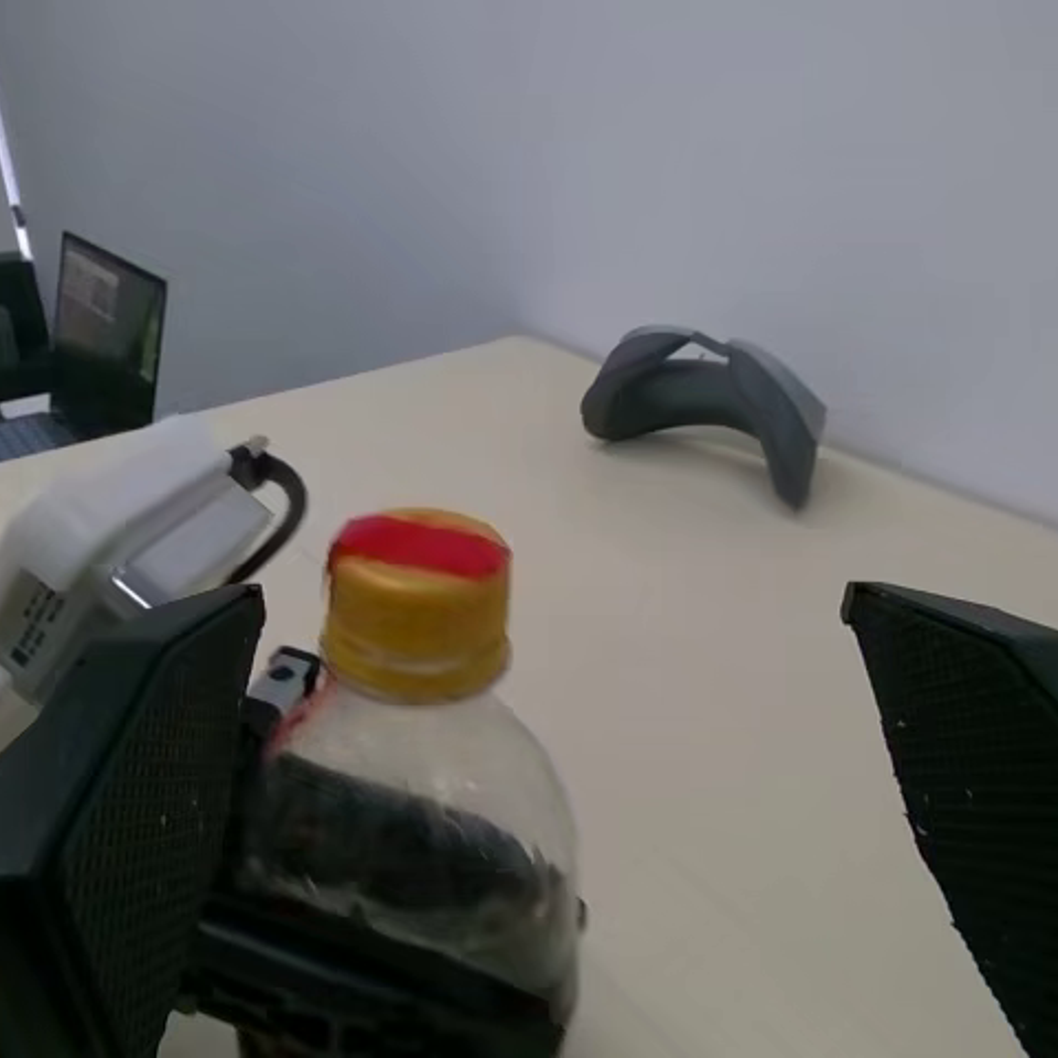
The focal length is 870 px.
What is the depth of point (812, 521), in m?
0.56
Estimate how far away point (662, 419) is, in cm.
61.6
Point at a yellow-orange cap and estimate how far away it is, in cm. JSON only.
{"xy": [413, 596], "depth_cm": 12.4}
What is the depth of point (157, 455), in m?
0.15
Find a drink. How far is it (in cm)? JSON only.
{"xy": [400, 867], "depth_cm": 13.5}
